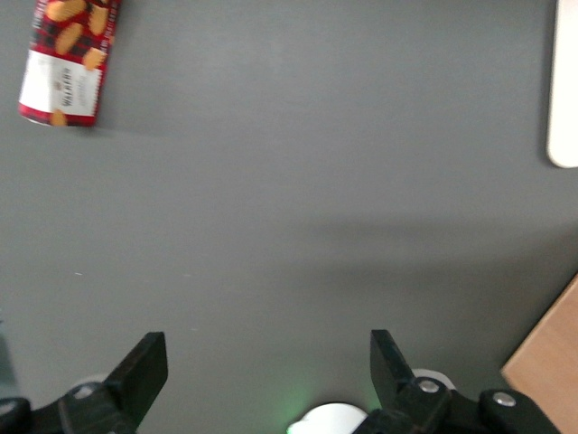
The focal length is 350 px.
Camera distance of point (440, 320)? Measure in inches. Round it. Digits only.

25

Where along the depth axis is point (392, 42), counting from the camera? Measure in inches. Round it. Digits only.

20

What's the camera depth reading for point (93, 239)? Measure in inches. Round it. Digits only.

25

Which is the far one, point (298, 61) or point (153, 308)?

point (153, 308)

